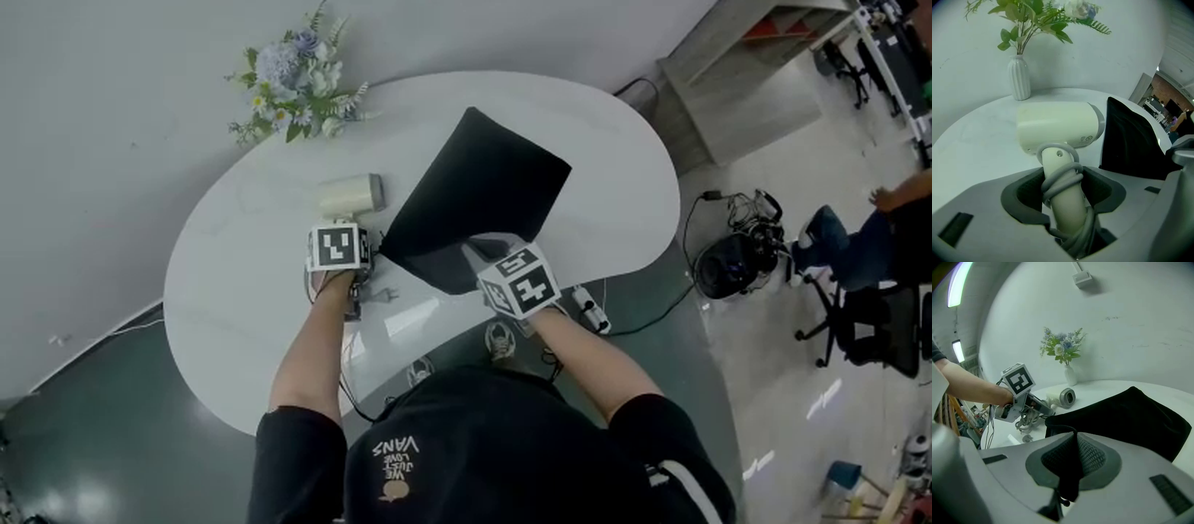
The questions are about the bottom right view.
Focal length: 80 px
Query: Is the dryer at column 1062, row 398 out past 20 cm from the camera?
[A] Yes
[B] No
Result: A
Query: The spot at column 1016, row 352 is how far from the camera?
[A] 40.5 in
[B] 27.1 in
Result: B
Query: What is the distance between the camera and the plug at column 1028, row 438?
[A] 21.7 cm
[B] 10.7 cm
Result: A
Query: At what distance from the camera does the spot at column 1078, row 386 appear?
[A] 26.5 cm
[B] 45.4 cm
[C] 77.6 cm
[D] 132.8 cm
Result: B
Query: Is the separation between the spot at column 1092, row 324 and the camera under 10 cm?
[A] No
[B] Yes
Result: A
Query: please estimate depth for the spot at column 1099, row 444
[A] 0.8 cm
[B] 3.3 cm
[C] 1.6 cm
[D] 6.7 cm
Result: D
